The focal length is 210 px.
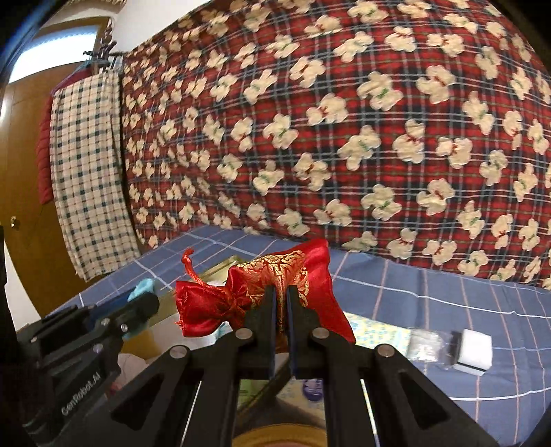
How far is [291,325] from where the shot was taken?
8.5 centimetres

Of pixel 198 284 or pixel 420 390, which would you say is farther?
pixel 198 284

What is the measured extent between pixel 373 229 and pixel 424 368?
0.28 meters

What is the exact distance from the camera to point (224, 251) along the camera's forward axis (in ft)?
1.57

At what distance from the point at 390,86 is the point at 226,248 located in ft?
1.60

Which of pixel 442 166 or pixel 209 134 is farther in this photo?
pixel 209 134

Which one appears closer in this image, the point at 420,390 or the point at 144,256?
the point at 420,390

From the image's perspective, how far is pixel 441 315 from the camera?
0.802 ft

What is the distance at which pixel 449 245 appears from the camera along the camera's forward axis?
0.32 m

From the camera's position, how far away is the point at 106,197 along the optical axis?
0.71 meters

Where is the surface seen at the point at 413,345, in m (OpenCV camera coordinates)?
(0.166, 0.134, 0.196)

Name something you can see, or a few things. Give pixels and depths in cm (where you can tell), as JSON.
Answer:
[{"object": "blue checked cloth", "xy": [448, 309], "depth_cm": 25.1}, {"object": "pale patterned packet", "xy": [375, 332], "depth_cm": 18.8}, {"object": "white block", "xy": [474, 347]}, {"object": "small clear bag", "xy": [425, 346]}, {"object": "pouch", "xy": [314, 275], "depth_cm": 13.4}]

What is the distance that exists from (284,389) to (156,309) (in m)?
0.12

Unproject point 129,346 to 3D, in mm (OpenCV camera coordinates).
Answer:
(-181, 133, 185)

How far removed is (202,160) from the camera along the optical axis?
512mm

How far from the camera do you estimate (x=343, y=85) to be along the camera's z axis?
285 mm

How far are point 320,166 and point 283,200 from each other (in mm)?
117

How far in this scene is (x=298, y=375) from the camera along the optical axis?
65 millimetres
